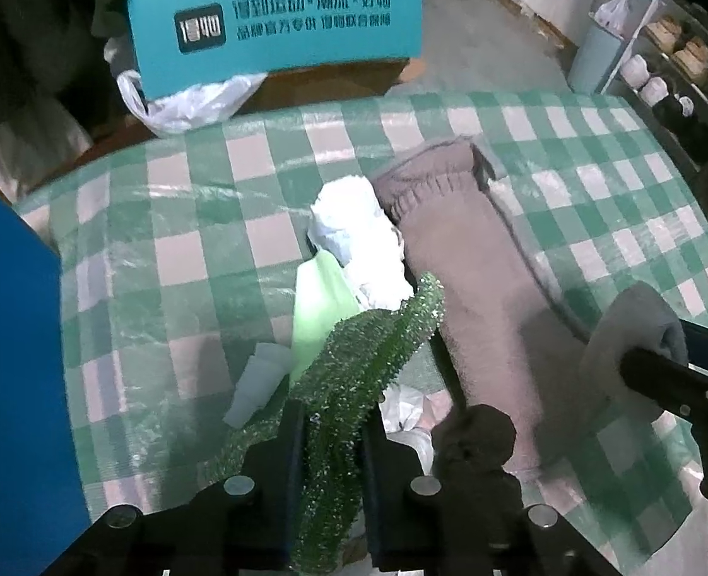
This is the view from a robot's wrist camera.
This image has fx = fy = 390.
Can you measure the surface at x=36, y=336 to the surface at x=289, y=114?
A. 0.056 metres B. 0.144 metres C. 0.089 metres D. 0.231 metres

D

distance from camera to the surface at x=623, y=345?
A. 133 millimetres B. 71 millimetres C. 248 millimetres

A

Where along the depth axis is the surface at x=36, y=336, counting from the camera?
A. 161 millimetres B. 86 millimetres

A

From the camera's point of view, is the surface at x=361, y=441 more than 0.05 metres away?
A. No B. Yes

B

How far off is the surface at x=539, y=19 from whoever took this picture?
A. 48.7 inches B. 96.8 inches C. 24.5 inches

A

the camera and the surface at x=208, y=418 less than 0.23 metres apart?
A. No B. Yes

B

